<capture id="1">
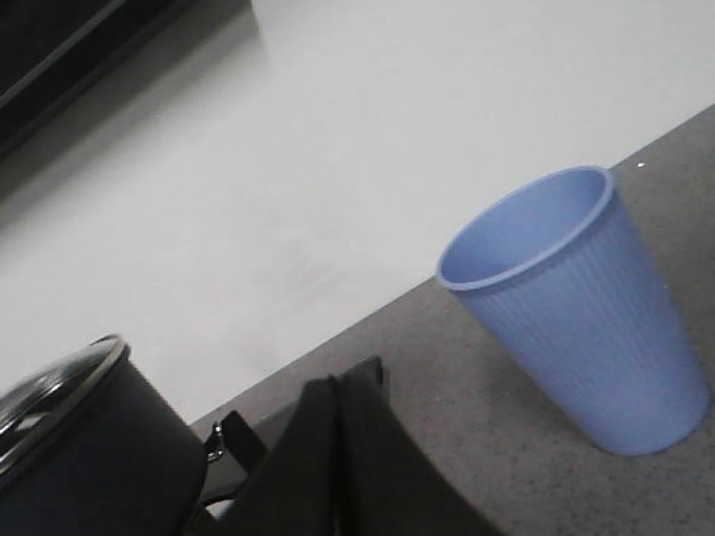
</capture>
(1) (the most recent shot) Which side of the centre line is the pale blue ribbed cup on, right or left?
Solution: right
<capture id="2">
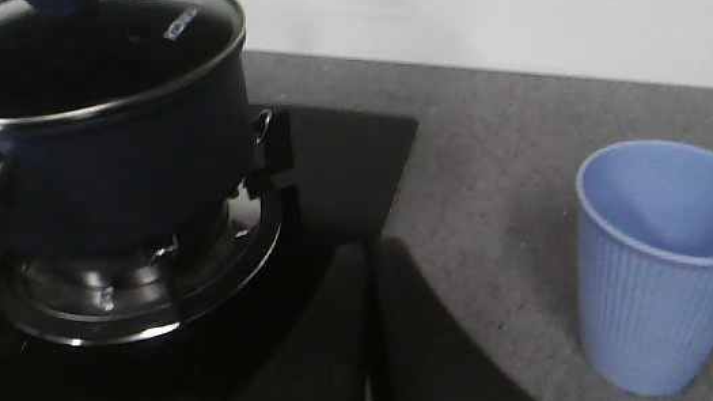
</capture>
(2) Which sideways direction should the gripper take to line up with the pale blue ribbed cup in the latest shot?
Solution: right
